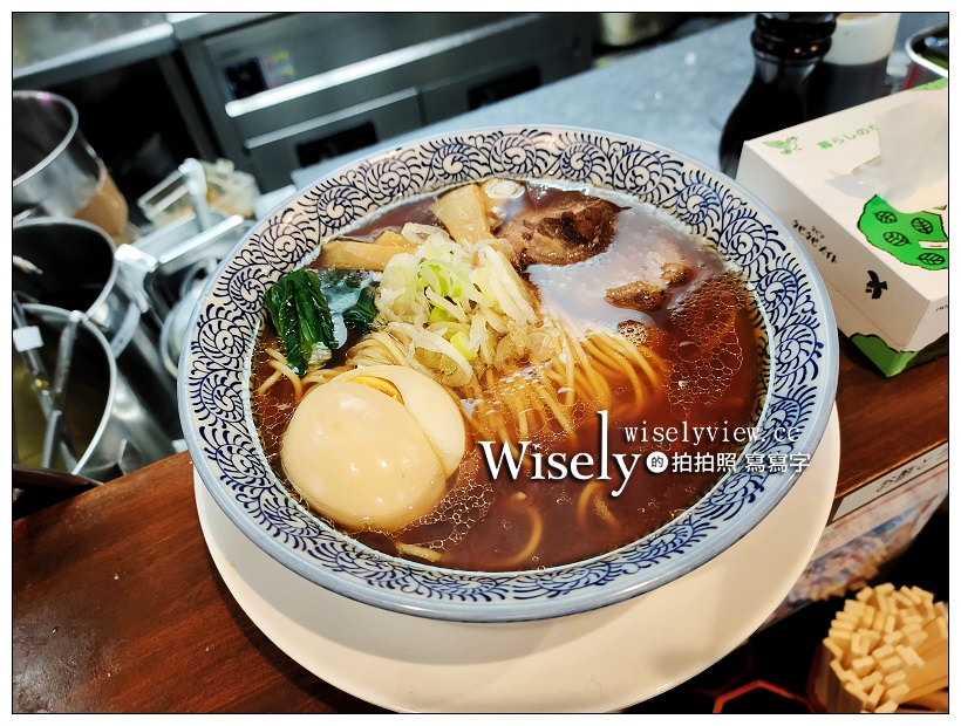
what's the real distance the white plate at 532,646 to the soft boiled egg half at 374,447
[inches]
3.2 inches
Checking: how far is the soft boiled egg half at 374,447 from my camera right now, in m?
0.299 metres
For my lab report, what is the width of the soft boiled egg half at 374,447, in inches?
2.1 inches
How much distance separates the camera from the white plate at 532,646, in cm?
28.9 centimetres
